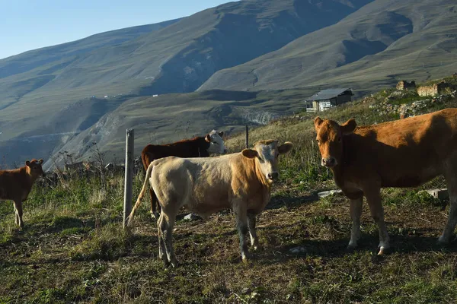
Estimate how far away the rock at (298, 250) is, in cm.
896.9
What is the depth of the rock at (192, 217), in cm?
1197.7
